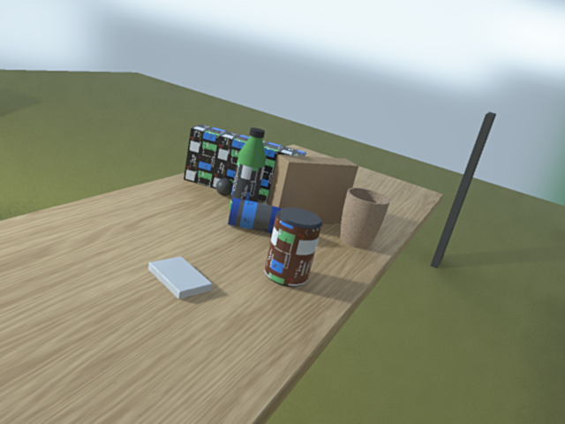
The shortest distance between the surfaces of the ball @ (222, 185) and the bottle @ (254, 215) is 4 inches.
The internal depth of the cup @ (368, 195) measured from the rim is 4 inches.
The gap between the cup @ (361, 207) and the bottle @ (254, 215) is 4 inches.
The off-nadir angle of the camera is 69 degrees.
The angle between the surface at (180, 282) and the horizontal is 0 degrees.
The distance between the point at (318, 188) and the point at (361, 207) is 4 inches.
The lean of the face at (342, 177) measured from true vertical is 0 degrees.
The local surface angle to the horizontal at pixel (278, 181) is 90 degrees.
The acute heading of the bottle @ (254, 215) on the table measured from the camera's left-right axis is 1 degree.
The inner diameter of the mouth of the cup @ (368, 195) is 3 inches.
